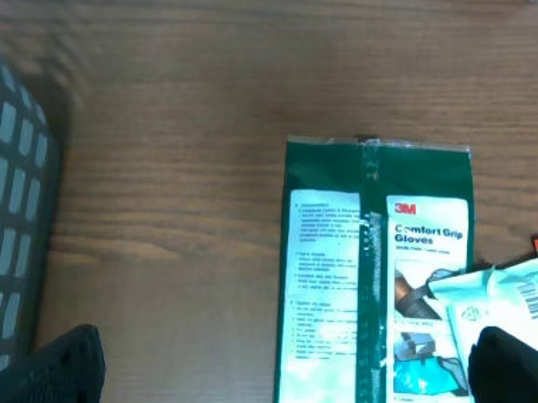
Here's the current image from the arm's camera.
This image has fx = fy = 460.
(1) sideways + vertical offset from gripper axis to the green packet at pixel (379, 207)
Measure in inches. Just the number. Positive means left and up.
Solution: (-2.7, -3.4)
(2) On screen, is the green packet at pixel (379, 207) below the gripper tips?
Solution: no
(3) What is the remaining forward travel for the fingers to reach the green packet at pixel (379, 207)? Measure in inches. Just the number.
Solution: 8.8
